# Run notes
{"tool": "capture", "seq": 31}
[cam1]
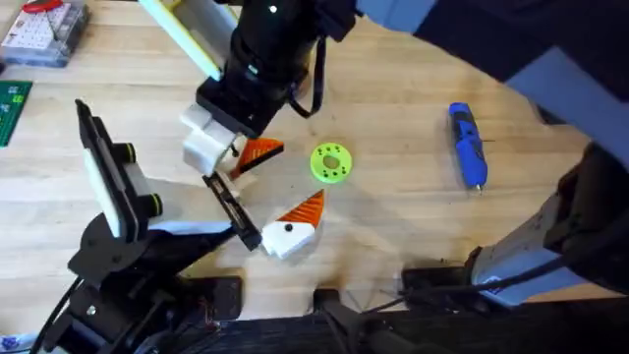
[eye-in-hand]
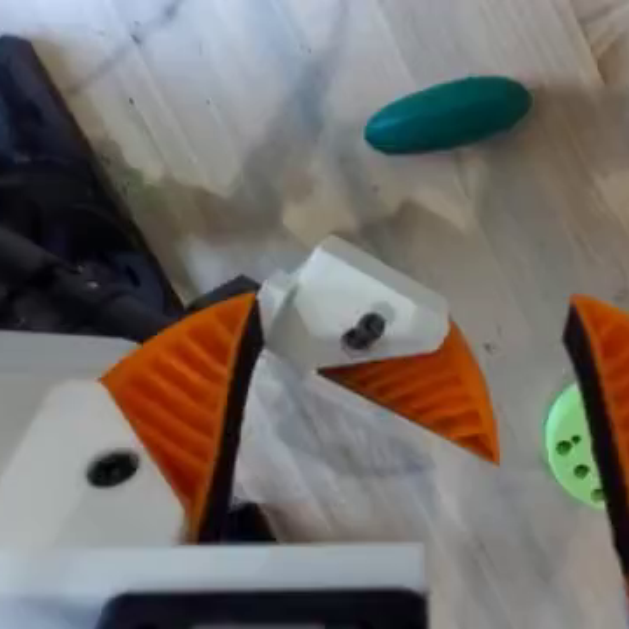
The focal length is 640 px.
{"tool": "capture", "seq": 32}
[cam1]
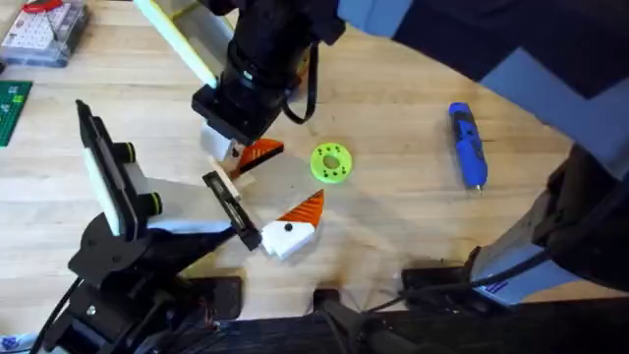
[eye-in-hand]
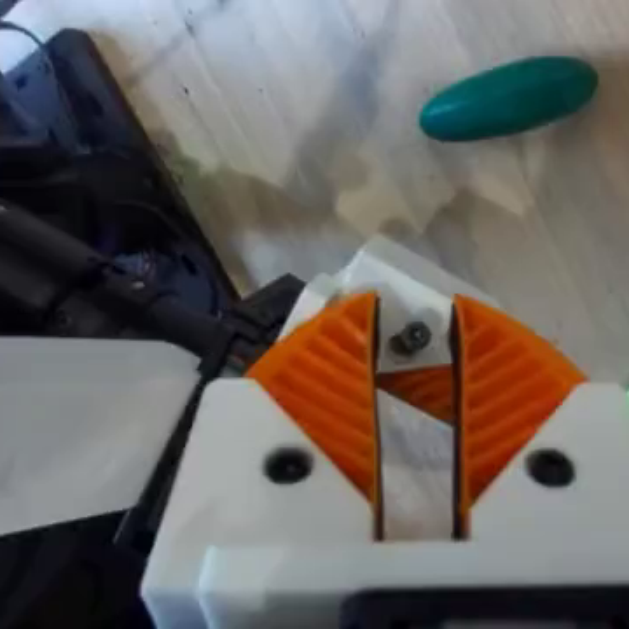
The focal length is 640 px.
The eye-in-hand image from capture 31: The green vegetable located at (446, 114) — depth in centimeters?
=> 32.7 centimetres
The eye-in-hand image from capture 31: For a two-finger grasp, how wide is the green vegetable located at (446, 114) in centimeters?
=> 3.3 centimetres
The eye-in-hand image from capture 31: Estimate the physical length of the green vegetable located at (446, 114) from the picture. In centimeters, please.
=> 9.0 centimetres
